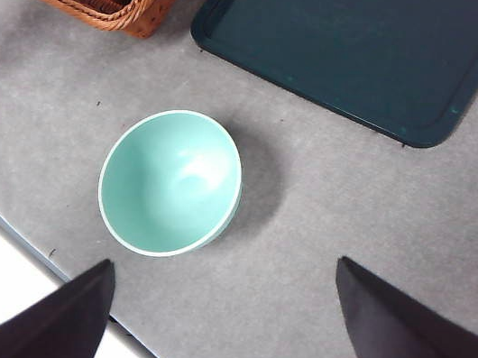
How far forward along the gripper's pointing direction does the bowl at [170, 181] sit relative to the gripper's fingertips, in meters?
0.241
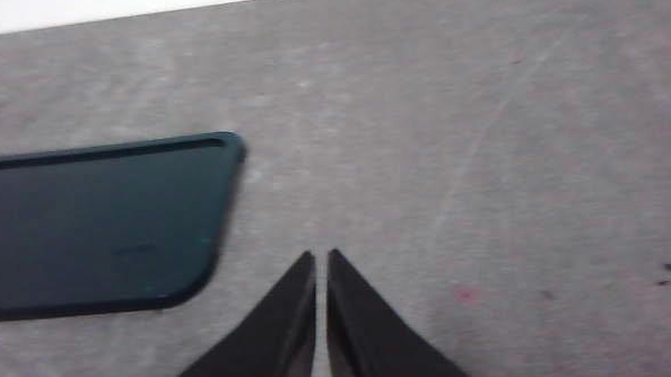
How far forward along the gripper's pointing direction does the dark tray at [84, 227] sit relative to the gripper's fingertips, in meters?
0.187
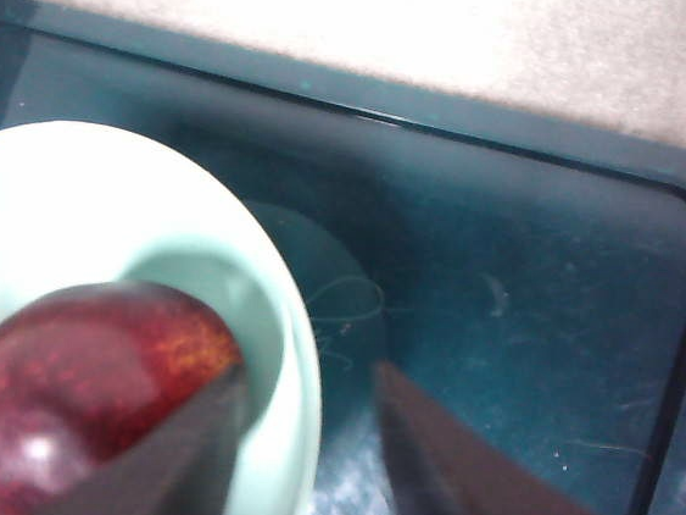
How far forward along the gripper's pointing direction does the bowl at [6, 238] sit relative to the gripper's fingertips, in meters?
0.032
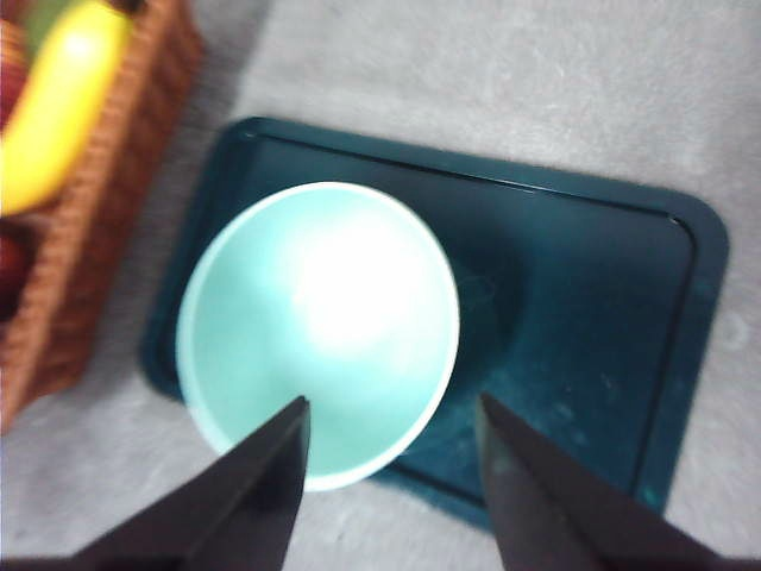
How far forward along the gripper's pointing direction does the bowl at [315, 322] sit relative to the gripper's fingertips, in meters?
0.141
